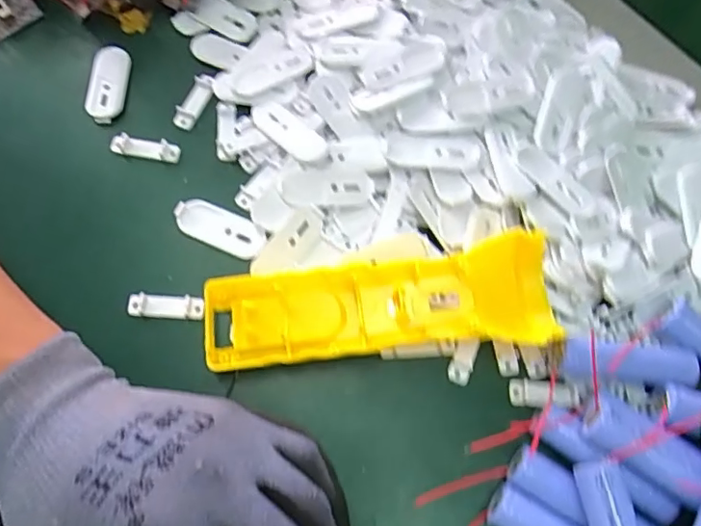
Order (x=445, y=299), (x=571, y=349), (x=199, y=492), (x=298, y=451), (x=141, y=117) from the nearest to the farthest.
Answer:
(x=199, y=492)
(x=298, y=451)
(x=571, y=349)
(x=445, y=299)
(x=141, y=117)

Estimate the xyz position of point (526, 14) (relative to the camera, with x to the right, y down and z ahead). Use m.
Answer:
(0.099, -0.139, 0.311)

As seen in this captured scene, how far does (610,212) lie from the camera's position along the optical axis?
278mm

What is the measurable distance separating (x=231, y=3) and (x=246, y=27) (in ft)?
0.064

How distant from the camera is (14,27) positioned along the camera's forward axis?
0.330 meters

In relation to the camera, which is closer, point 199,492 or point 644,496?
point 199,492

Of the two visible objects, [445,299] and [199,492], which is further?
[445,299]

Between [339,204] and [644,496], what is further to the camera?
[339,204]

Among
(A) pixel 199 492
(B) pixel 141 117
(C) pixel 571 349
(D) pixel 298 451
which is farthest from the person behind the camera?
(B) pixel 141 117

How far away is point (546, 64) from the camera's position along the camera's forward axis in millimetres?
291

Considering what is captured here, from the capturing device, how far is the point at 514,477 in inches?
9.36

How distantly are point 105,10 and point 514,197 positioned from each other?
0.263 meters

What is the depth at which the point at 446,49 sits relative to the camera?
307 millimetres

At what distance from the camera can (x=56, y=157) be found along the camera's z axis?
1.018 ft

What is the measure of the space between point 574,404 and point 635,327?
5.0 cm

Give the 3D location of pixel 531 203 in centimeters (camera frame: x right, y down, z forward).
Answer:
(9.0, -3.0, 27.6)

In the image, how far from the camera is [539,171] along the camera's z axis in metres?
0.280

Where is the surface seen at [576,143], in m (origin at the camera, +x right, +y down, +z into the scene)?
(0.115, -0.061, 0.282)

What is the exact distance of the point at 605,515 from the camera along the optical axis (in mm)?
215

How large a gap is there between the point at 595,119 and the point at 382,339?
0.157 meters

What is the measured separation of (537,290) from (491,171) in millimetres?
66

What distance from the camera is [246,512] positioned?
0.187 metres

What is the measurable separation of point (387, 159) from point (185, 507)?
18.5cm
